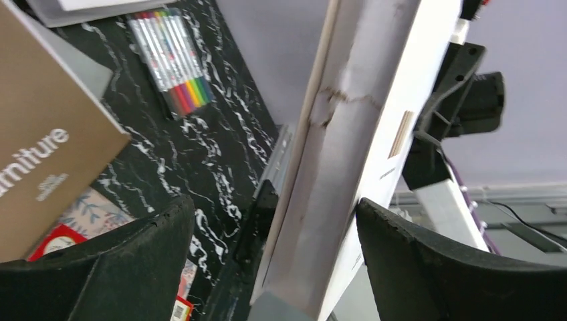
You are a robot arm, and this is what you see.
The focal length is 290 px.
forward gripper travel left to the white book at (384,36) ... 2.9 centimeters
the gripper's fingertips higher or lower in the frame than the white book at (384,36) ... lower
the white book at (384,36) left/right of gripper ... right
